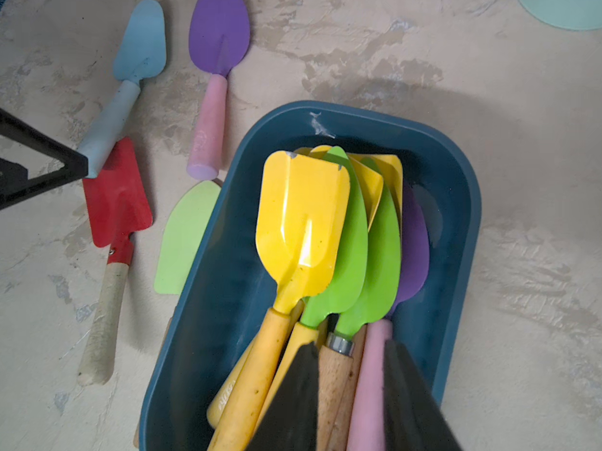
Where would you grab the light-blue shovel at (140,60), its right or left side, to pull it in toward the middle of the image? right
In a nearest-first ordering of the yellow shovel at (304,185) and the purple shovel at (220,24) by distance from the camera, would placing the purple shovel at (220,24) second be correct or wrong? correct
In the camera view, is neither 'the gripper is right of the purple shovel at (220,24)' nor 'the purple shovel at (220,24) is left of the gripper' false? yes
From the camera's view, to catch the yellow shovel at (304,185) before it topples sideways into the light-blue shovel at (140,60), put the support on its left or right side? left
